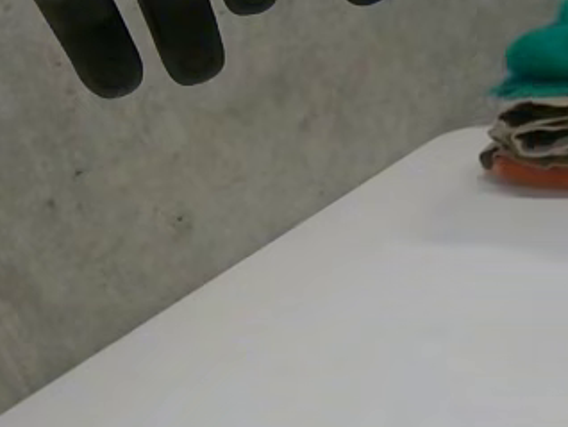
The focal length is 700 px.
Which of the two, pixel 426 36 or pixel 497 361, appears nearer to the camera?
pixel 497 361

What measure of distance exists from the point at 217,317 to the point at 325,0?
0.43 metres

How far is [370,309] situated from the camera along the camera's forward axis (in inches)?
22.24

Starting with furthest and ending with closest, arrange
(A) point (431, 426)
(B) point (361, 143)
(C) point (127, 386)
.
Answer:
1. (B) point (361, 143)
2. (C) point (127, 386)
3. (A) point (431, 426)

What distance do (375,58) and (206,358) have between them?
1.637 ft

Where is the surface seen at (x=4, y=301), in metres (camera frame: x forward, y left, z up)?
(0.673, 0.253, -0.080)

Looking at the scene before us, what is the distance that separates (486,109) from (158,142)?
55.5 cm

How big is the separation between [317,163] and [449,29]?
319 mm

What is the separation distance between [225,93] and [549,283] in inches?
17.29

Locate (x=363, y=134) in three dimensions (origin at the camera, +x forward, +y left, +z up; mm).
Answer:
(921, -106, 104)

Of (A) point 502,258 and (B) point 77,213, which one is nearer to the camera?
(A) point 502,258

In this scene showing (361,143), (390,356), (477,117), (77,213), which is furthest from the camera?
(477,117)

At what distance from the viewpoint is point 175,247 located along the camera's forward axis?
0.77m

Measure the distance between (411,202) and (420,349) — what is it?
31.1cm

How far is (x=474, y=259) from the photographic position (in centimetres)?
57.4

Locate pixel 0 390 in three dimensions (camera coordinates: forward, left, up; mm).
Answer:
(674, 257, -162)

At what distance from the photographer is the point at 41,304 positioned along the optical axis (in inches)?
27.23

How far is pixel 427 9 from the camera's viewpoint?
38.68 inches

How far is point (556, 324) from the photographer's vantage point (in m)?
0.44

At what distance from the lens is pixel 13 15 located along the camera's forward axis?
667mm

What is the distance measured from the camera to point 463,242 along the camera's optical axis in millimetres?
616

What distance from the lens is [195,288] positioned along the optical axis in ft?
2.58

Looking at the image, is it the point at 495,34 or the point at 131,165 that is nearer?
the point at 131,165
